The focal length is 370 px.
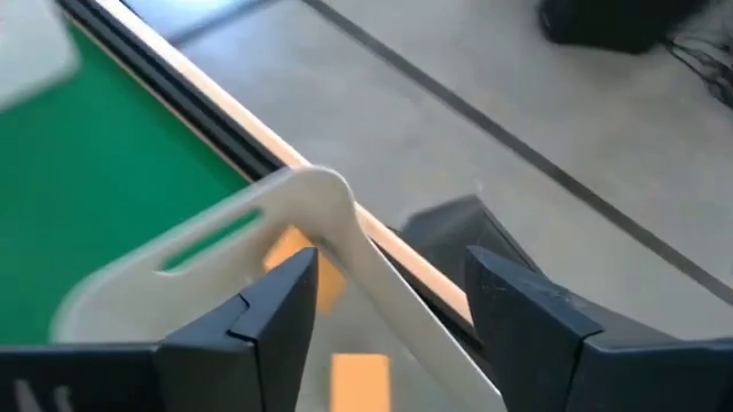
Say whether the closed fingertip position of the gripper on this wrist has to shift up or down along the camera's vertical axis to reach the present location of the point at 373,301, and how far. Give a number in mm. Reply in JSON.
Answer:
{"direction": "down", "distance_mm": 44}

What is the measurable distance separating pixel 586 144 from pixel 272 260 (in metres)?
1.683

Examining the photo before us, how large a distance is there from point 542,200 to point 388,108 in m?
0.671

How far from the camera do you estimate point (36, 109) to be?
27.9cm

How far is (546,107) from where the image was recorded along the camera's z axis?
161.7cm

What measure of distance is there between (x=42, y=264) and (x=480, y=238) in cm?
63.0

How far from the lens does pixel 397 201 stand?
126.4cm

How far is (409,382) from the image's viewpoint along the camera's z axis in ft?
0.747

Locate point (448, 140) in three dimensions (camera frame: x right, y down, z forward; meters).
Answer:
(0.324, -0.246, 1.434)

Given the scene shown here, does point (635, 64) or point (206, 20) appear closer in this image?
point (206, 20)

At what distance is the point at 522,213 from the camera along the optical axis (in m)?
1.329

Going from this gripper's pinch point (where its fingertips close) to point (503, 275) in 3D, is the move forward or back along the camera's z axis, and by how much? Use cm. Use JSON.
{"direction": "back", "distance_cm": 2.2}

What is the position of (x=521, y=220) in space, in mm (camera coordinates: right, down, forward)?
(555, 56, 1312)

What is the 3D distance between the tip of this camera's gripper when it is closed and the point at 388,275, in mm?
105

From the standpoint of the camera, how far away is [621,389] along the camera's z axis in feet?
0.175

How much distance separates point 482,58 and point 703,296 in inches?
48.96

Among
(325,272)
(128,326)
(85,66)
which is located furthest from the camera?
(85,66)

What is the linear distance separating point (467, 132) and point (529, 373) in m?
1.478

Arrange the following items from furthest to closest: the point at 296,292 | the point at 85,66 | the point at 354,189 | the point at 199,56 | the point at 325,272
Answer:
the point at 199,56 → the point at 354,189 → the point at 85,66 → the point at 325,272 → the point at 296,292

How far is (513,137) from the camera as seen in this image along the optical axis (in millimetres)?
1497

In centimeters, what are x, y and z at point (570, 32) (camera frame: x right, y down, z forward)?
(99.5, -82.5, 177.8)

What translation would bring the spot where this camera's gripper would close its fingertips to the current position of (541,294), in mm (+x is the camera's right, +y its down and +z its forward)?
(26, 0, -33)

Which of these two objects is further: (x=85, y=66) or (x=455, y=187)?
(x=455, y=187)

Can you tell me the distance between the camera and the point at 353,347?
0.233m

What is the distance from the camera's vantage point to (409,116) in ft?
4.782

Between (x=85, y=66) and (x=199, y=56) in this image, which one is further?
(x=199, y=56)

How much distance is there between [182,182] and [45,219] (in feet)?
0.282
